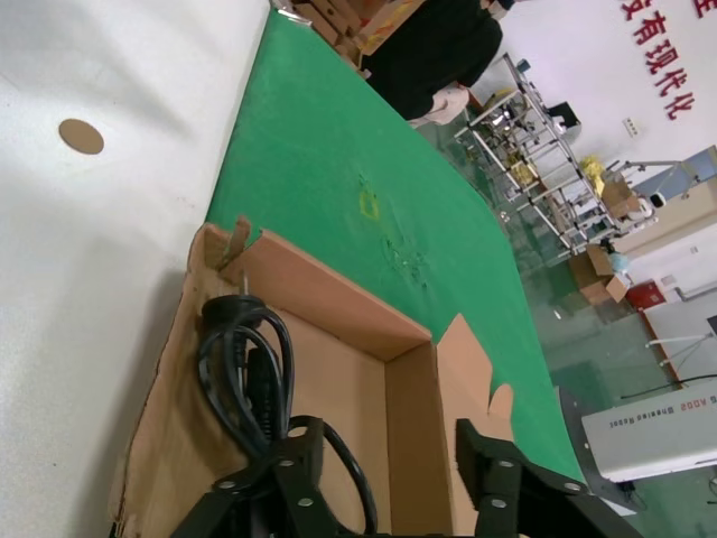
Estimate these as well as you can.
Is it the case that point 229,266 lies farther from the camera than point 183,494? True or false? Answer: true
Depth-wise, point 66,381 or point 689,187: which comes first? Answer: point 66,381
I need to know which of point 146,474 and point 632,21 is farther from the camera. Answer: point 632,21
Tell me the distance between point 229,266 and point 183,494. Measure in cm. Round it. Leave out the unit. Answer: 13
I want to know how far point 560,90 is from the camera. Measure in cm. Round it. Leave out the unit. Answer: 486
what's the real distance point 146,474 to point 689,187
Measure in cm. Round it. Leave out the unit. Answer: 676
